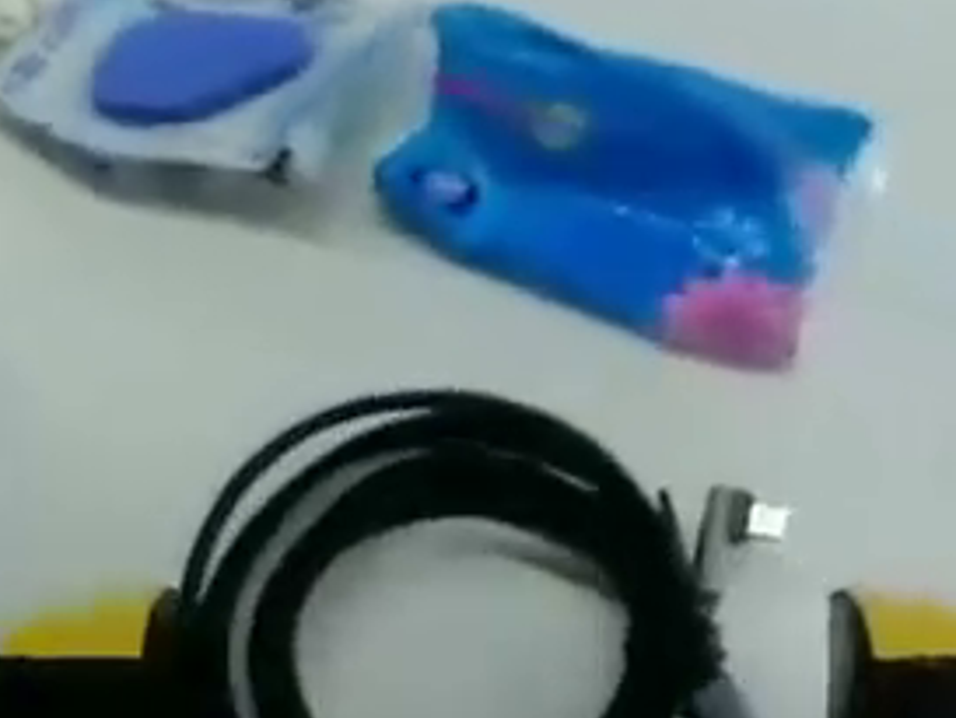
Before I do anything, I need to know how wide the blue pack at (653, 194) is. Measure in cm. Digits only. 7.1
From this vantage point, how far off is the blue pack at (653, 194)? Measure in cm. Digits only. 20.4
